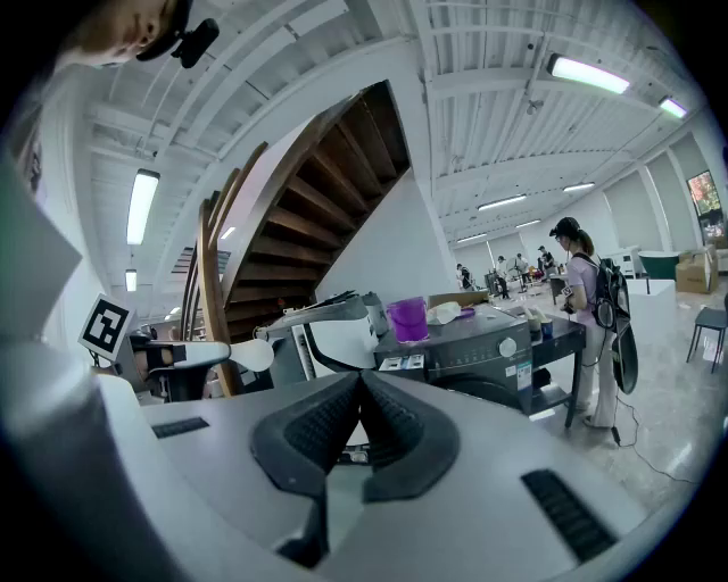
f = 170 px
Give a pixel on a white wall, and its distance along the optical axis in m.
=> 394,256, 2.04 metres
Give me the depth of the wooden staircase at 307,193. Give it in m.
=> 1.25
